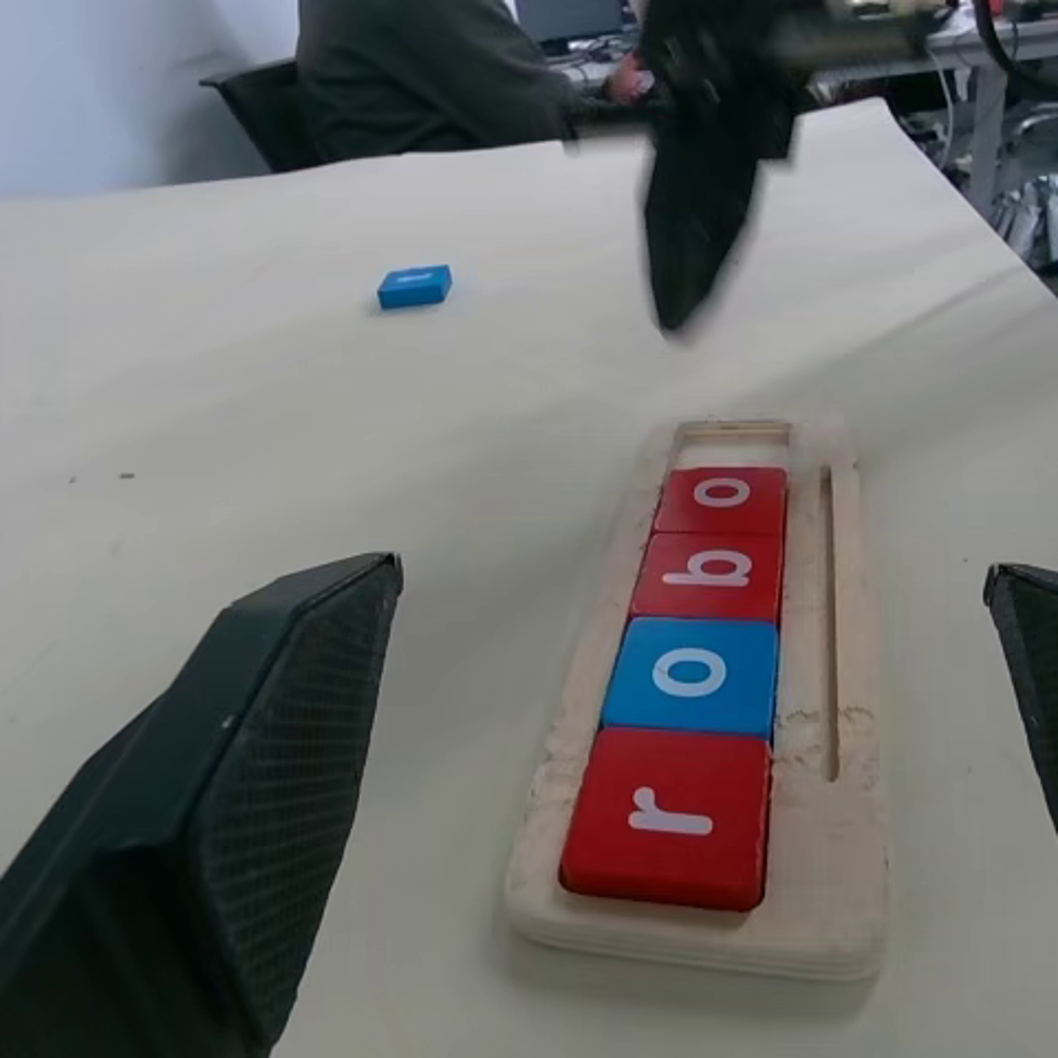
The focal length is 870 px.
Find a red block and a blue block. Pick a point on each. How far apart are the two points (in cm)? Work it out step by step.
Red block: at (668, 827), depth ≈ 13.1 cm
Blue block: at (684, 673), depth ≈ 15.7 cm
Difference in the image plane ≈ 2.0 cm
Depth difference = 15.7 − 13.1 = 2.6 cm
Straight-line distance = √(difference in the image plane² + depth difference²) = √(2.0² + 2.6²) = 3.3 cm
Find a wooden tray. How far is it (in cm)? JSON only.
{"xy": [816, 926], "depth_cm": 12.0}
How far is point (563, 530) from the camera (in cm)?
22.4
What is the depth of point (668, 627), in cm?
16.9
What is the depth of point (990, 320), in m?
0.31
